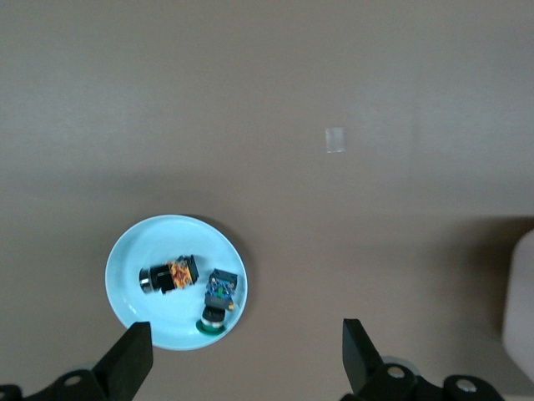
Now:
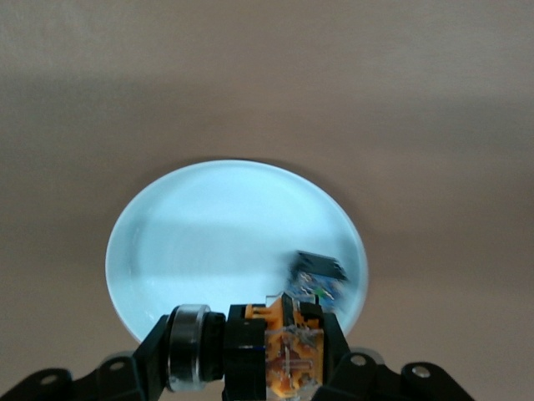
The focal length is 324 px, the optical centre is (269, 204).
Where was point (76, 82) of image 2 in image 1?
[100, 179]
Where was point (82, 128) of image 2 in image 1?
[100, 201]
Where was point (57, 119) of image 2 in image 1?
[89, 197]
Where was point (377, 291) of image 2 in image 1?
[265, 295]
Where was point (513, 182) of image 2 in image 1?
[330, 227]
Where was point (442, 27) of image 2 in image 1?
[273, 151]
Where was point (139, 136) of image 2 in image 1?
[128, 205]
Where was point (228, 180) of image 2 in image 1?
[173, 227]
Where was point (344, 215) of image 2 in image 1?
[232, 245]
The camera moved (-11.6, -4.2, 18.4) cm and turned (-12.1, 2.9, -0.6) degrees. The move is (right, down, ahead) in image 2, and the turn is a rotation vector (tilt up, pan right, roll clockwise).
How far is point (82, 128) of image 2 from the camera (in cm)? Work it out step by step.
Match in image 1: (100, 201)
Lens distortion: small
With the camera's turn undone = (100, 201) rotated by (12.1, -2.9, 0.6) degrees = (74, 128)
Parallax in x = 74 - 82 = -8 px, too small to triangulate
Estimated depth: about 20.8 cm
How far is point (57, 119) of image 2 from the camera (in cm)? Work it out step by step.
Match in image 1: (89, 197)
Lens distortion: small
With the camera's turn undone = (89, 197) rotated by (12.1, -2.9, 0.6) degrees = (62, 124)
Parallax in x = 62 - 57 = 5 px, too small to triangulate
Estimated depth: about 20.6 cm
